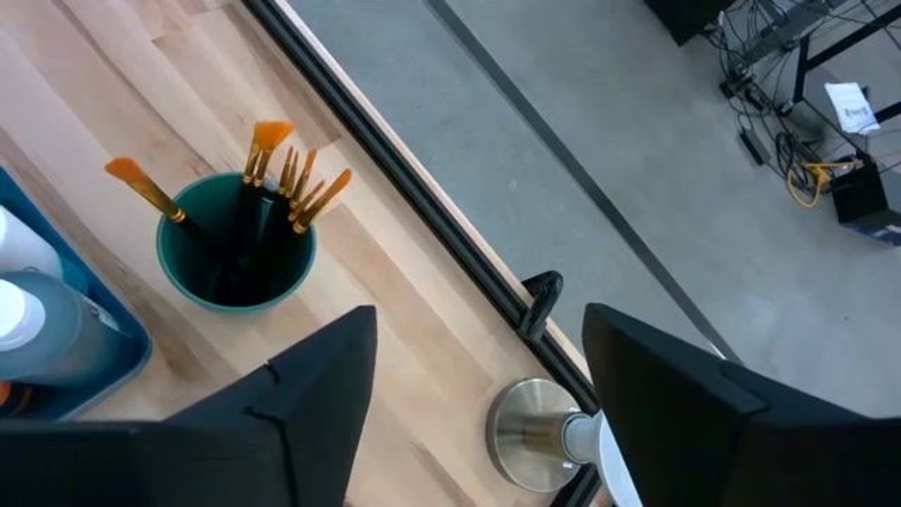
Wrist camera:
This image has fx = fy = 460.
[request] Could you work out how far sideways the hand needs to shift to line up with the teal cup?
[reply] left by 15.8cm
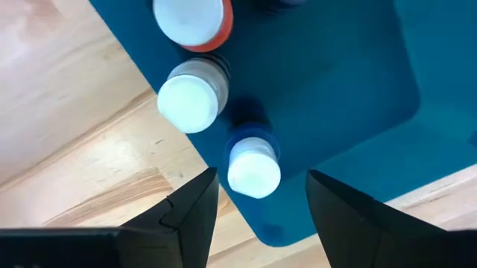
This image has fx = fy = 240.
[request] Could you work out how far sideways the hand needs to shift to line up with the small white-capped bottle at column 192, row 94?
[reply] left by 3.1cm
